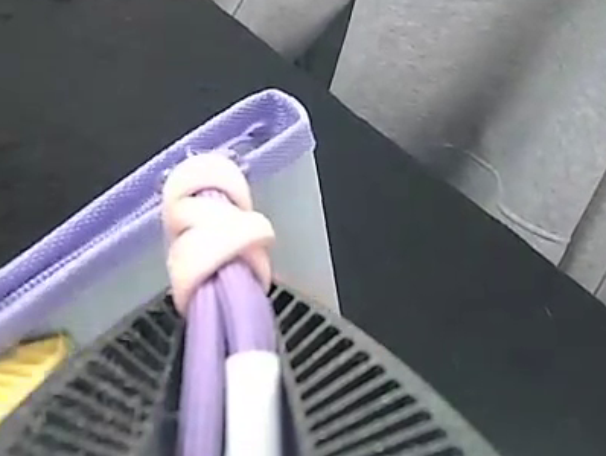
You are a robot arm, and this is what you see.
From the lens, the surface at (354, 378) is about 0.104 metres away.
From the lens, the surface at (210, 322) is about 0.113 metres away.
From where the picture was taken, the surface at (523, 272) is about 0.463 metres away.
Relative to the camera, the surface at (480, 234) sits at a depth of 0.477 metres.
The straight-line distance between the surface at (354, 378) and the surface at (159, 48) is 0.475 metres.
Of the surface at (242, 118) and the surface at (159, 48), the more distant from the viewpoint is the surface at (159, 48).
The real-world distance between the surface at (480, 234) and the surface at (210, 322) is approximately 0.389 metres.
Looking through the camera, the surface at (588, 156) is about 0.599 metres away.
